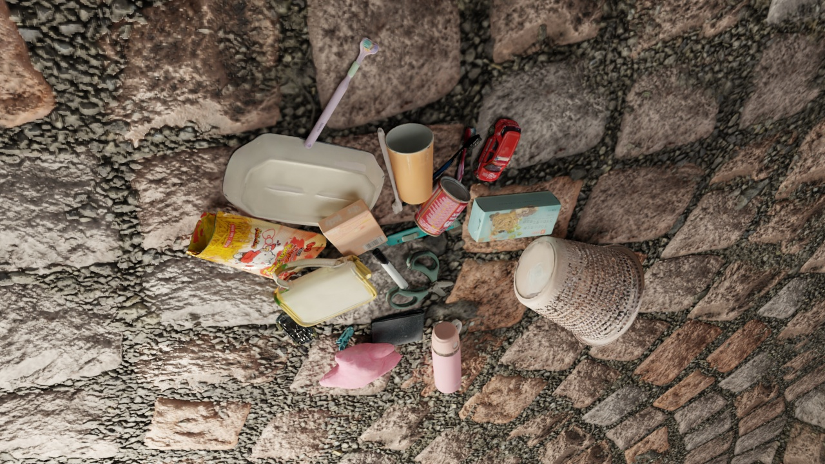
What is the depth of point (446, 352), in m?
1.335
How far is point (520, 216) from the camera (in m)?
1.125
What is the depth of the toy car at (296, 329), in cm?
115.7
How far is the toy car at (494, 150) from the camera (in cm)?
104.2
